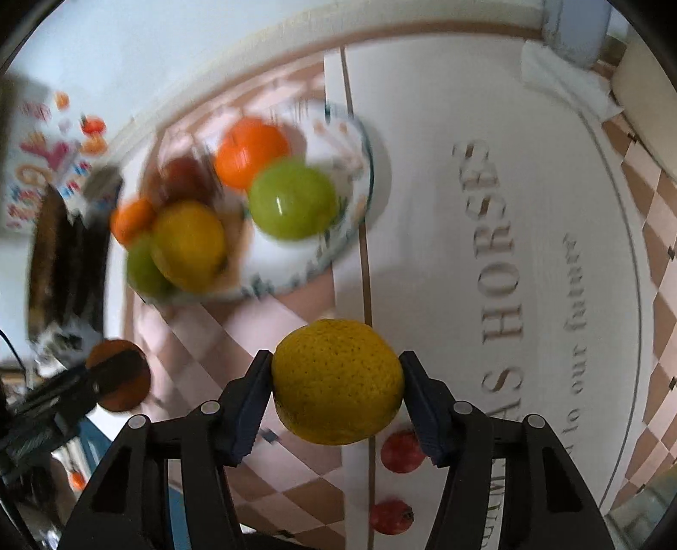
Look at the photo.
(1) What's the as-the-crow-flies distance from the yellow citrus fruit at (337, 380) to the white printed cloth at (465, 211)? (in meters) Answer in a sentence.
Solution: It's about 0.13 m.
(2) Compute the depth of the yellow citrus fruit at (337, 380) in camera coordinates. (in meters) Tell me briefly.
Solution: Around 0.08 m.
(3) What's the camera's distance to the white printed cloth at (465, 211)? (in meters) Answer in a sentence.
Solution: The camera is 0.15 m from the white printed cloth at (465, 211).
